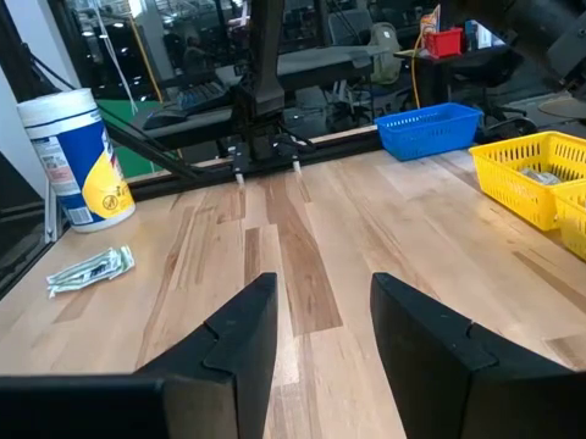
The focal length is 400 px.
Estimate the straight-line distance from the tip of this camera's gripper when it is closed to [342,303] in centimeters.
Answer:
26.7

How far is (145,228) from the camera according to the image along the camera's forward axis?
0.617m

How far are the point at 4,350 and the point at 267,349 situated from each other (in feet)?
1.434

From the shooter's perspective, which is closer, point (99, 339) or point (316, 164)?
point (99, 339)

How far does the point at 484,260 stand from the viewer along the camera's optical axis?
383 millimetres

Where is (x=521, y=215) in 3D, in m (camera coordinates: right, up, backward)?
(0.251, 0.005, -0.431)

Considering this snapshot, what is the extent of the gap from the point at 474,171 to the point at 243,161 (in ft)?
1.319

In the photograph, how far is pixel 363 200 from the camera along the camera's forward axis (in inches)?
22.02

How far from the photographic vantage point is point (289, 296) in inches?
15.36

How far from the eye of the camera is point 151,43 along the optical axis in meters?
2.968

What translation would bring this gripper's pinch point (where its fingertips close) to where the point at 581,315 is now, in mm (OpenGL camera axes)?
(209, -54, -188)

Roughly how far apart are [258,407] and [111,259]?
511mm

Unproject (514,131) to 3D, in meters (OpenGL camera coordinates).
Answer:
(0.359, 0.144, -0.637)

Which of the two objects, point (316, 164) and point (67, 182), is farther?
point (316, 164)

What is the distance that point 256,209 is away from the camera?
604mm

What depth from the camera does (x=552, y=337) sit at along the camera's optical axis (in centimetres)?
28.4

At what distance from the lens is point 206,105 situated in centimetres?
102.2

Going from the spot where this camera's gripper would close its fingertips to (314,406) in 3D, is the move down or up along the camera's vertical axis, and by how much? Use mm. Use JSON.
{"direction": "down", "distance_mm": 110}

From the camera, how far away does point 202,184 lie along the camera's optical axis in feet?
2.465

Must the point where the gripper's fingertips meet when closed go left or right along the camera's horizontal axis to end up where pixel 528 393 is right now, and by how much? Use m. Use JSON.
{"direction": "right", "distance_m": 0.017}

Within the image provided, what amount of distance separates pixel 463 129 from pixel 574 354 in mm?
464

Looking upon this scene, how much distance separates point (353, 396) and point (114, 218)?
519mm

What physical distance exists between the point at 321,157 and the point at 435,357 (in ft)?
2.303

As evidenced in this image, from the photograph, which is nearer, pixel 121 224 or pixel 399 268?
pixel 399 268

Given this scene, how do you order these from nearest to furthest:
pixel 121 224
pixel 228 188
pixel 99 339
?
pixel 99 339 → pixel 121 224 → pixel 228 188

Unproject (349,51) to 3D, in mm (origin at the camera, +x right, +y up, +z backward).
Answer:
(168, 496, -1168)

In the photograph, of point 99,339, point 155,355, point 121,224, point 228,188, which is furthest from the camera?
point 228,188
